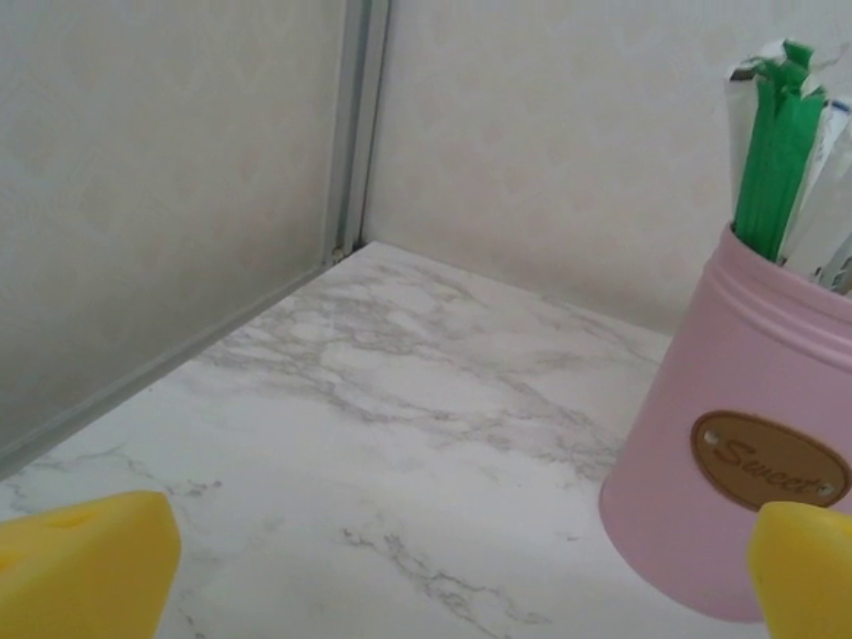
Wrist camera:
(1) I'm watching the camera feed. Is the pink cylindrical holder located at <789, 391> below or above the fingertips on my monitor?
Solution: Above
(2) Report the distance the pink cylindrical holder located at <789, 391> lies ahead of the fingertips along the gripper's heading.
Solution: About 0.10 metres
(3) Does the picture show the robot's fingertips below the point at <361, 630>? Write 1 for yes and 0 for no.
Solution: 0
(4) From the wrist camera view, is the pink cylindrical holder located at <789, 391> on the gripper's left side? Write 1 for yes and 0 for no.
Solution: 0
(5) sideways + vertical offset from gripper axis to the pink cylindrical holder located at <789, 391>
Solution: Right 0.12 metres and down 0.04 metres
